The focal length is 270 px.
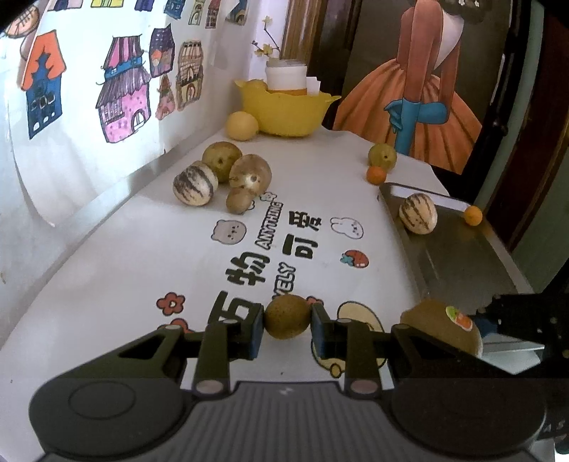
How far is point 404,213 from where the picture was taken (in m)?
0.299

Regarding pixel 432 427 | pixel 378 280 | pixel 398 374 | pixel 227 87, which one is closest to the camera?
pixel 432 427

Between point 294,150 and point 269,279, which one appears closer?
point 269,279

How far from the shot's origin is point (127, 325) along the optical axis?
15.6cm

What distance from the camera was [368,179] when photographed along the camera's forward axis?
16.04 inches

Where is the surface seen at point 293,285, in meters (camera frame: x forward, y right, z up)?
(0.218, 0.006, -0.032)

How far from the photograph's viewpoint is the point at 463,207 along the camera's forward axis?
38.9 centimetres

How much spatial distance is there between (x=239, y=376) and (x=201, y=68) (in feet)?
1.343

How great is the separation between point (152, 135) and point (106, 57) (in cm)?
12.2

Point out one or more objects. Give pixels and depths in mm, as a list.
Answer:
- small brown fruit [287, 316]: 141 mm
- yellow bowl [284, 110]: 440 mm
- small orange fruit [473, 216]: 340 mm
- white printed table cover [149, 256]: 210 mm

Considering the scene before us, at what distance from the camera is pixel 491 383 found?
0.048 meters

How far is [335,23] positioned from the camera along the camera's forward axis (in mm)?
589

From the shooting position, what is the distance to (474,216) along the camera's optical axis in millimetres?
339

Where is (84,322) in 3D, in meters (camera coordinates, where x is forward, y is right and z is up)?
(0.145, -0.148, -0.056)

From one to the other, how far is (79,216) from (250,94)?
37.9 cm

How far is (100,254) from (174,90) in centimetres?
22.6

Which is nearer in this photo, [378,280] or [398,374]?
[398,374]

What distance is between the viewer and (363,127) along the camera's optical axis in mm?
828
